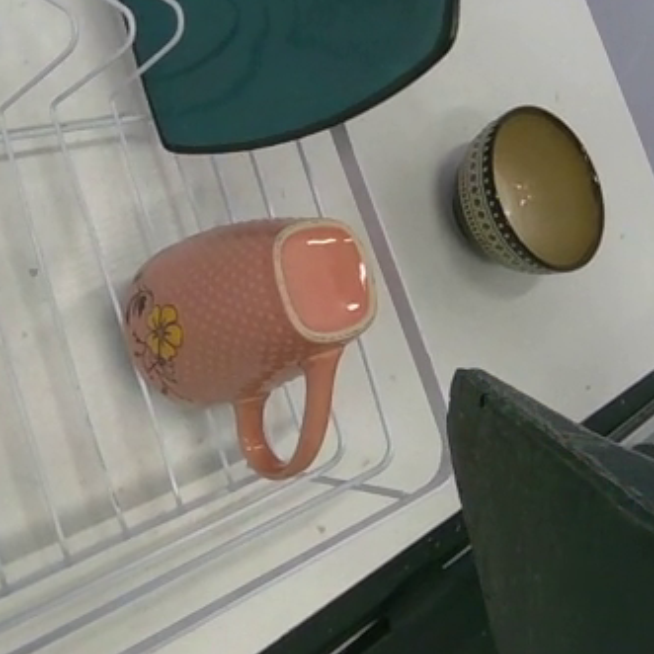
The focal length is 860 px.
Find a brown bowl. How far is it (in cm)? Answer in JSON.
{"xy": [532, 186], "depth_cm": 57.6}
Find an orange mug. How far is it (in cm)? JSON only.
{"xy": [249, 311], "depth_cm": 33.9}
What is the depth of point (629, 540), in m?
0.082
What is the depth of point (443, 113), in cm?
60.4
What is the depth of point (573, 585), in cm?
9.5
